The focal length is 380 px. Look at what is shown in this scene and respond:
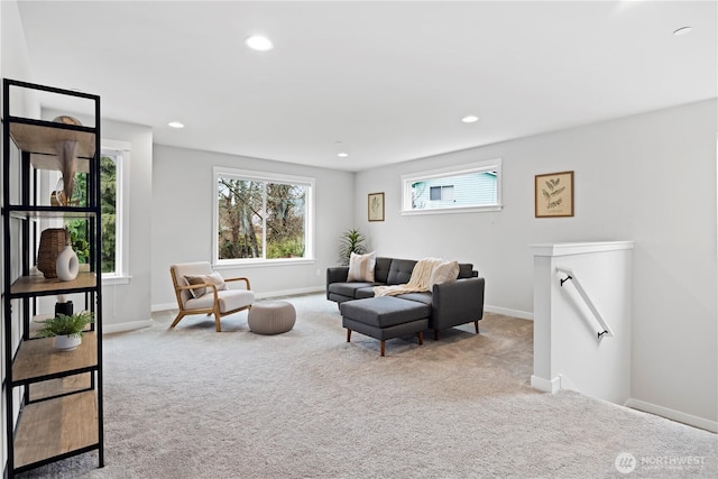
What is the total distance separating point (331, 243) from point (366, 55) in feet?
17.4

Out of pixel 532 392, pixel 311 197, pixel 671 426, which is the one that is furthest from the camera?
pixel 311 197

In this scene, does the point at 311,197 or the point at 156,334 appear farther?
the point at 311,197

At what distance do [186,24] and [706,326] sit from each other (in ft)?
17.2

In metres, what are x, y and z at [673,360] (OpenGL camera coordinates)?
(3.29, -1.27, -4.02)

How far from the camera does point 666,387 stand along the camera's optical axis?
13.4ft

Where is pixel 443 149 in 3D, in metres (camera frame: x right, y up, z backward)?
(1.34, 1.42, -6.08)

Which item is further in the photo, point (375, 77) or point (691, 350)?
point (691, 350)

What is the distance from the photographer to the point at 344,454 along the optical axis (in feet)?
6.89

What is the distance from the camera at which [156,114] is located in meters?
4.31

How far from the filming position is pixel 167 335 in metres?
4.38

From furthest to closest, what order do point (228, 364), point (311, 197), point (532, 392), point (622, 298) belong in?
1. point (311, 197)
2. point (622, 298)
3. point (228, 364)
4. point (532, 392)

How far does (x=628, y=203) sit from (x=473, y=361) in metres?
2.62

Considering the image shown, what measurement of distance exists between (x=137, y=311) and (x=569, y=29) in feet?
17.0

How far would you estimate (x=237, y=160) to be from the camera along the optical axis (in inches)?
260

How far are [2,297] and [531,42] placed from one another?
3376 mm

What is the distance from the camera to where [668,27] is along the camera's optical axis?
2.47 metres

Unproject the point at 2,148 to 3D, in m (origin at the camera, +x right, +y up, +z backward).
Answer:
(-1.62, 0.41, -1.75)

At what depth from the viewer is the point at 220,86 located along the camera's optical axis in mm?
3504

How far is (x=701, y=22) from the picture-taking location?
7.93 ft

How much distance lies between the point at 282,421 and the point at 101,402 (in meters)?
1.02

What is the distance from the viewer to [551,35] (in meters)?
2.57

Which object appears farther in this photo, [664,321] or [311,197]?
[311,197]
